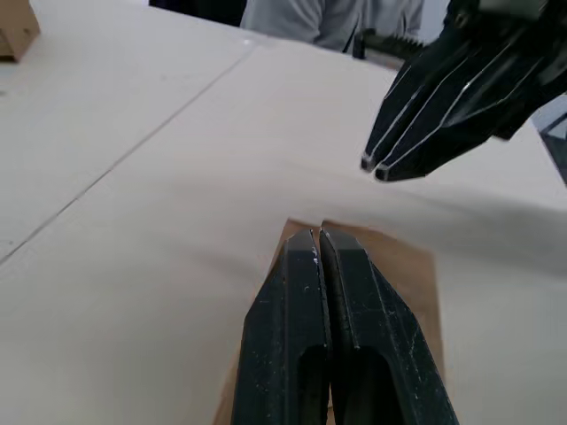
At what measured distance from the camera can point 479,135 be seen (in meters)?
0.100

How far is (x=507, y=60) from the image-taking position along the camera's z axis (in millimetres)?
102

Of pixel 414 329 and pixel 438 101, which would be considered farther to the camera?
pixel 438 101

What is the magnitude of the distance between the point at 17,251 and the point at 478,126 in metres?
0.235

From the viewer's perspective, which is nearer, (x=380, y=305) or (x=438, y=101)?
(x=380, y=305)

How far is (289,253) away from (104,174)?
0.753ft

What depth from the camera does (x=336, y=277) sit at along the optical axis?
7.0 cm

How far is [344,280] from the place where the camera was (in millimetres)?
68

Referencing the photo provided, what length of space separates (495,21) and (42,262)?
0.772 feet

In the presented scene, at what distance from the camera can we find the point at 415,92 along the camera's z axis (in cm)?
9.9

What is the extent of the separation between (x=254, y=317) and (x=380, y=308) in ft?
0.075

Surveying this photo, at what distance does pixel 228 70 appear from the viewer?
44.3cm

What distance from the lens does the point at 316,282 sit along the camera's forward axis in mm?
67

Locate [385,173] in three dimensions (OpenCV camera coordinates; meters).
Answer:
(0.027, -0.010, 0.092)

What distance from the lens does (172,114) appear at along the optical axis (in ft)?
1.106

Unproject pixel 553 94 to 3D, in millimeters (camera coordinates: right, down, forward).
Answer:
(92, -40, 117)
